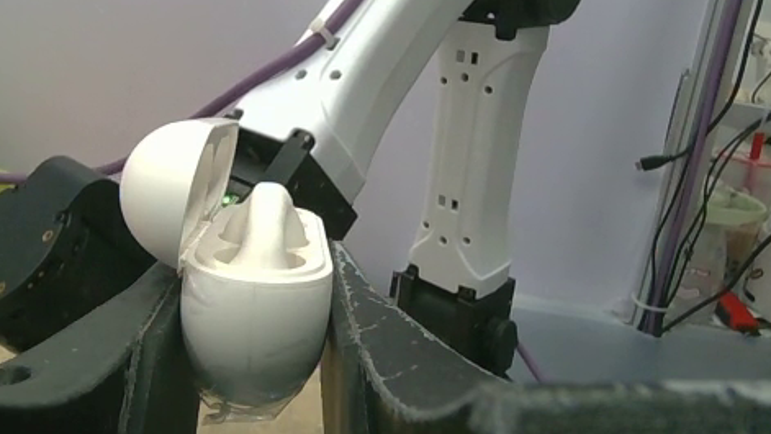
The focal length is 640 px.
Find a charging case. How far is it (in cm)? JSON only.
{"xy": [252, 259], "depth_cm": 10.6}
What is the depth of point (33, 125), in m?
0.858
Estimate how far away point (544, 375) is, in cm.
63.4
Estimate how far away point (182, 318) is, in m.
0.105
